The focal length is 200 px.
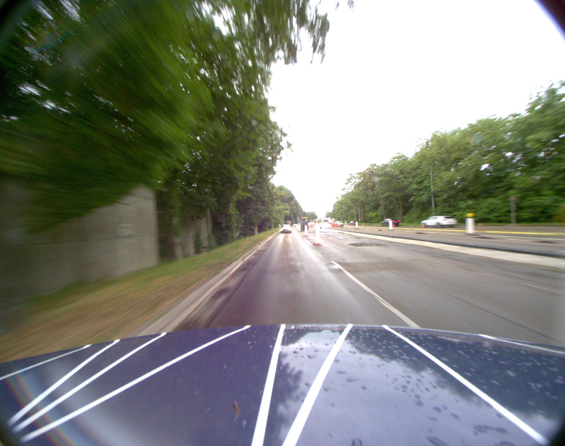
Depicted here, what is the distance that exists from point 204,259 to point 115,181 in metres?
4.33

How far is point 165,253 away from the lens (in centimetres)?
963

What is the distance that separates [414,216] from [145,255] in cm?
4372

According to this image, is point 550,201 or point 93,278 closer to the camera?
point 93,278

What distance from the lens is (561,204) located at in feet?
58.4

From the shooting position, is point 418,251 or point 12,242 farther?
point 418,251

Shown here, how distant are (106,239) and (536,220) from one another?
34.7 m

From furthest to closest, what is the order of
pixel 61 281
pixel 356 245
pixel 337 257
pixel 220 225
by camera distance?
pixel 220 225 → pixel 356 245 → pixel 337 257 → pixel 61 281

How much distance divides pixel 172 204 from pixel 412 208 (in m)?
48.1

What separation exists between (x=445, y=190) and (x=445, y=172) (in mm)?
6236

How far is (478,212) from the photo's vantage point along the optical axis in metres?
25.6

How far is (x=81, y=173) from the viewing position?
587 centimetres

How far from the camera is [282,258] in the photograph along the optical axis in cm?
951

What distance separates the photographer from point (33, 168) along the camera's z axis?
3248 mm

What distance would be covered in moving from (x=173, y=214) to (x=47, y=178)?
592cm

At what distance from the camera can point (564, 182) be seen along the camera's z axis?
1839cm

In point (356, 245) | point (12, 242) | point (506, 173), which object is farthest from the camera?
point (506, 173)

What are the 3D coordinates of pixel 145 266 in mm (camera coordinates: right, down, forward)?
(-5356, 1580, 7687)

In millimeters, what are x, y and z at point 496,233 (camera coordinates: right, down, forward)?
(15814, 639, 14762)

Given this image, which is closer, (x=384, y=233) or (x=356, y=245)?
(x=356, y=245)

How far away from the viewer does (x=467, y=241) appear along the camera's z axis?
37.8 ft

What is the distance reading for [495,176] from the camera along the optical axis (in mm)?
26466

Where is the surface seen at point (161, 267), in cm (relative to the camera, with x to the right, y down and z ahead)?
(-523, 180, 850)
